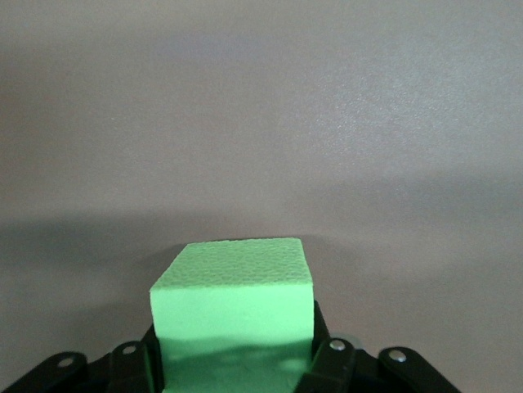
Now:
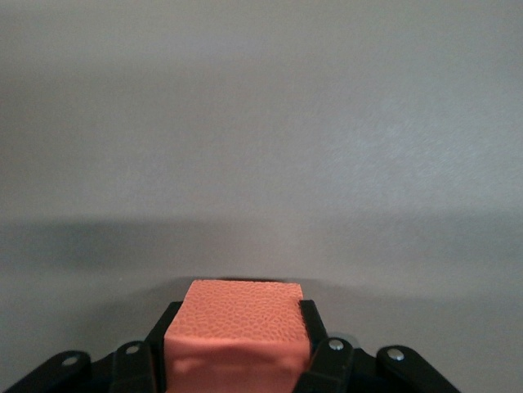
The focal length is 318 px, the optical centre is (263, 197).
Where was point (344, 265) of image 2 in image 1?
[352, 80]
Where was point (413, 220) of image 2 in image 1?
[423, 24]
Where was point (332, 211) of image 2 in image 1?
[334, 22]
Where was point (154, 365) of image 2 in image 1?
on the gripper
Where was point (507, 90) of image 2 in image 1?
out of view
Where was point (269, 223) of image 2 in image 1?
[267, 40]
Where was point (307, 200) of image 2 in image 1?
[306, 11]
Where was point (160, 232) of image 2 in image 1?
[149, 63]
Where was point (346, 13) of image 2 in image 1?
out of view
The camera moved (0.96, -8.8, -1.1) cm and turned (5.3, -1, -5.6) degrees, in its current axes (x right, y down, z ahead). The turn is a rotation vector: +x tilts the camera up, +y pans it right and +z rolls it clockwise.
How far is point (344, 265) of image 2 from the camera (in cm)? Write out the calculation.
In image 1: (352, 80)
Lens distortion: small
Without the rotation = (352, 80) rotated by (-5.3, 1, 5.6) degrees = (365, 121)
Parallax in y = 121 - 265 = -144 px
Pixels from centre = 121 - 197 = -76 px
Depth = (focal length · move down - pixels from centre · move ahead) / parallax = (318 · (-8.8) - (-76) · (-1.1)) / (-144) = (-2798.4 - 83.6) / (-144) = -2882 / (-144) = 20.0 cm
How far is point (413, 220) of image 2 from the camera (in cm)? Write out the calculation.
In image 1: (423, 24)
Lens distortion: small
Without the rotation = (423, 24) rotated by (-5.3, 1, 5.6) degrees = (437, 75)
Parallax in y = 75 - 220 = -145 px
Pixels from centre = 75 - 197 = -122 px
Depth = (focal length · move down - pixels from centre · move ahead) / parallax = (318 · (-8.8) - (-122) · (-1.1)) / (-145) = (-2798.4 - 134.2) / (-145) = -2932.6 / (-145) = 20.2 cm
